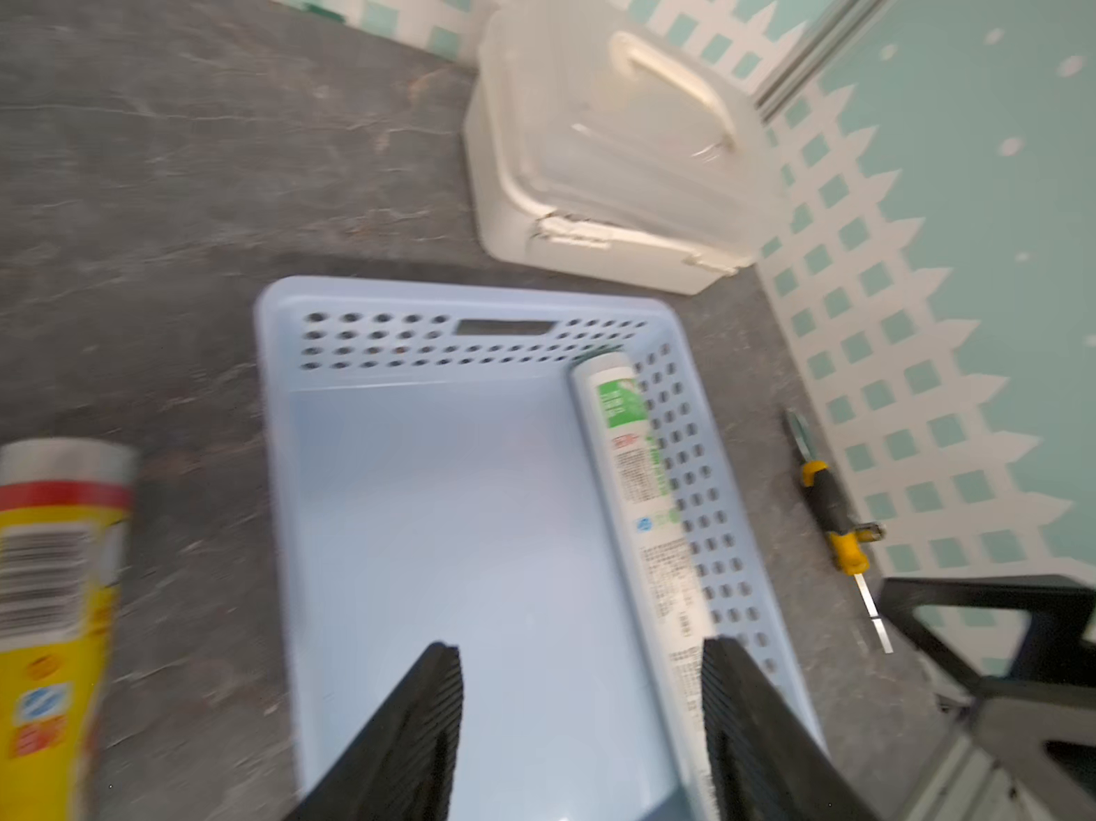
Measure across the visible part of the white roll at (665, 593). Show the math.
True span ≈ 4.4 cm
Opposite edges: (634, 602), (698, 585)
Apparent span = √((698 − 634)² + (602 − 585)²) = 66 px
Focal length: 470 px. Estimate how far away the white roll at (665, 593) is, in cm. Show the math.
Distance from the camera = focal length × true span / apparent span = 470 × 4.4 / 66 = 31.3 cm
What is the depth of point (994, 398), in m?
0.47
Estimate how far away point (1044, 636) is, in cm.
18.7
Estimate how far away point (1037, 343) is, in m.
0.44
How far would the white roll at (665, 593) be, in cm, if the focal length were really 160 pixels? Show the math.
Distance from the camera = focal length × true span / apparent span = 160 × 4.4 / 66 = 10.7 cm
